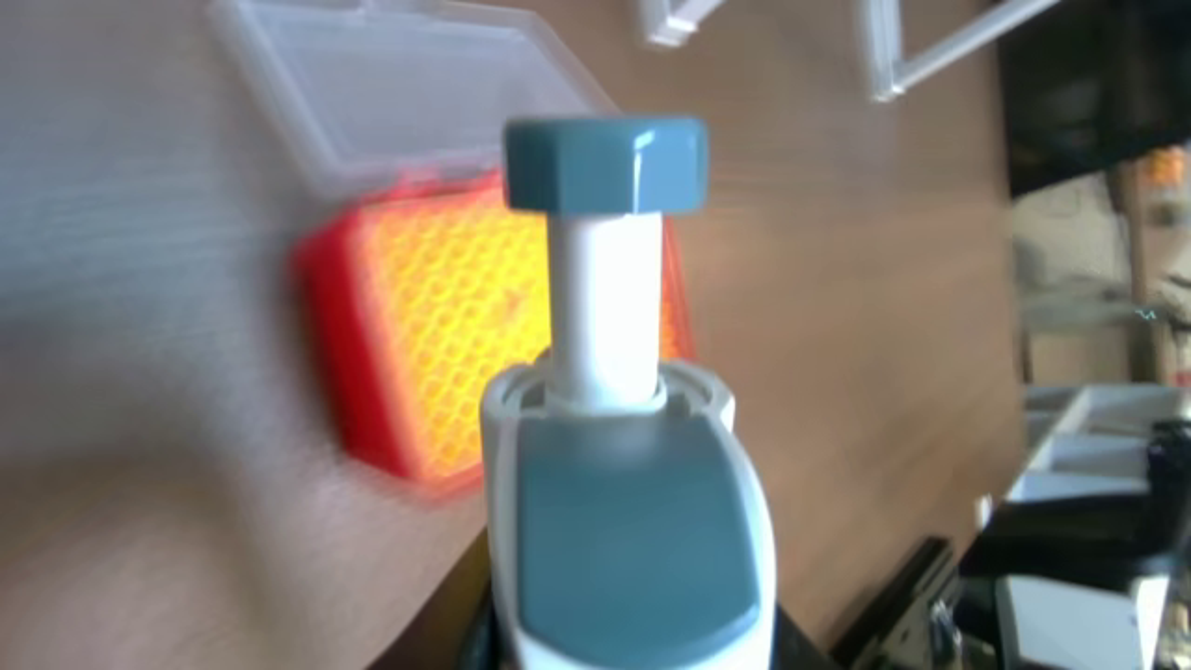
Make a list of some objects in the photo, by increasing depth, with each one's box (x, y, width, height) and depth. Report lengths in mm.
- red pipette tip box: [294, 173, 398, 324]; 185 mm
- clear plastic lid: [212, 0, 404, 199]; 229 mm

